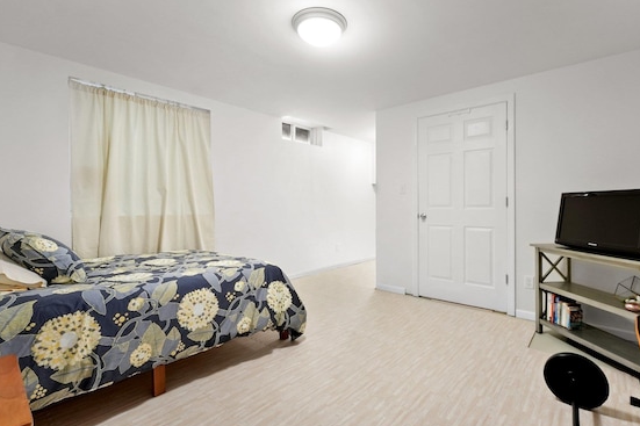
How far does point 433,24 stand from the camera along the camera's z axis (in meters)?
2.14

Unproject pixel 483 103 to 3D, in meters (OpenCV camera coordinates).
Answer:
(1.71, -1.14, 3.18)

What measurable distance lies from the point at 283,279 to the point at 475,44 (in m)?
2.38

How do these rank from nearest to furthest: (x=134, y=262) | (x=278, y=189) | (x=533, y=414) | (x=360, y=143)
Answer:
1. (x=533, y=414)
2. (x=134, y=262)
3. (x=278, y=189)
4. (x=360, y=143)

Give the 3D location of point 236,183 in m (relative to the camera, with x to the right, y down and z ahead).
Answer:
(-1.04, -0.37, 4.03)

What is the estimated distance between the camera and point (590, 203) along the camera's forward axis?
2.30 metres

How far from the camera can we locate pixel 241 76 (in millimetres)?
3078

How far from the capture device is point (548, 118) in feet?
9.19

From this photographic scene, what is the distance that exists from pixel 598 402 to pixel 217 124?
4.03 m

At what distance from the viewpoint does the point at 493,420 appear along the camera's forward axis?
1593 millimetres

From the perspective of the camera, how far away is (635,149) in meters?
2.38

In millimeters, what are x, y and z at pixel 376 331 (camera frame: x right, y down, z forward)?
(502, 1026, 2749)

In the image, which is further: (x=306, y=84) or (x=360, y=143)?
(x=360, y=143)

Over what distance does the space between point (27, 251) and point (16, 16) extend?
5.26 ft

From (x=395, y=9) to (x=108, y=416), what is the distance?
2.88 metres

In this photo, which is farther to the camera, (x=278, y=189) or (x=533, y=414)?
(x=278, y=189)

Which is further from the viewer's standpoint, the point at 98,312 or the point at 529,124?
the point at 529,124

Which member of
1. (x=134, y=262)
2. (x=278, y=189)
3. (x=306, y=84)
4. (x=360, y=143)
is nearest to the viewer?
(x=134, y=262)

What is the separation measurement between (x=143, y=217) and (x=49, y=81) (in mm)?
1350

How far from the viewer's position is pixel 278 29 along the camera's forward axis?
7.35ft

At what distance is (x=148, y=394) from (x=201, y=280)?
0.70 metres

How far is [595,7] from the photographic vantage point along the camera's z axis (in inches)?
74.2

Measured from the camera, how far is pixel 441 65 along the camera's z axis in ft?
9.04
